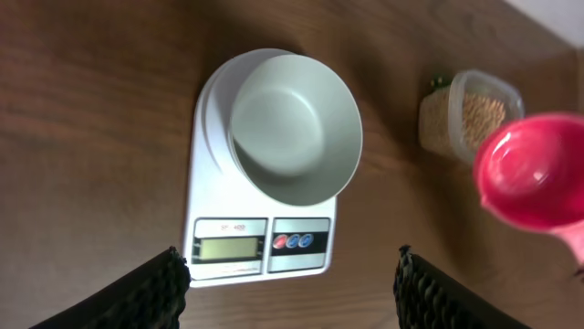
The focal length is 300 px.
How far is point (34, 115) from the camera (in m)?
0.215
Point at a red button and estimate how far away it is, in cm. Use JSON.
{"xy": [278, 243], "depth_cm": 29.1}
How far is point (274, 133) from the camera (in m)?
0.266
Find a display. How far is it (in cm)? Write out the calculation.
Position in the image: (217, 248)
Edge pixels: (200, 249), (256, 248)
Size in the image = sqrt((256 - 200)^2 + (249 - 248)^2) = 56 px
Physical size ≈ 5.1 cm
Distance = focal length * physical size / size in the image = 300 * 5.1 / 56 = 27.3 cm
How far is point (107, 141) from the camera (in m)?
0.237
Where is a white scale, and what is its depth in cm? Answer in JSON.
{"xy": [258, 238], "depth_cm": 27.9}
